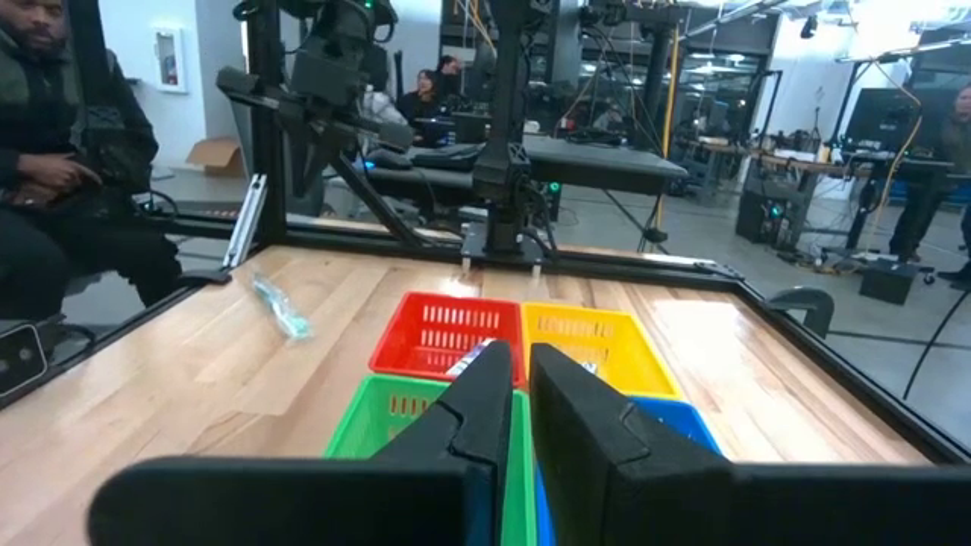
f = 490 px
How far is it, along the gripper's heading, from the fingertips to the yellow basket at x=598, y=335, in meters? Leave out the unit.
0.341
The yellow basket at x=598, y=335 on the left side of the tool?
no
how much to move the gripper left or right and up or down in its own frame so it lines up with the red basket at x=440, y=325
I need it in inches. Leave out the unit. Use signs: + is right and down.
(-2.1, 6.3)
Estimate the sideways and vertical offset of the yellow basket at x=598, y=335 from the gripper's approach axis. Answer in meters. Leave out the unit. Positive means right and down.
(0.104, 0.170)
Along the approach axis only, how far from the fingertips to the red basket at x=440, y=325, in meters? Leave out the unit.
0.345
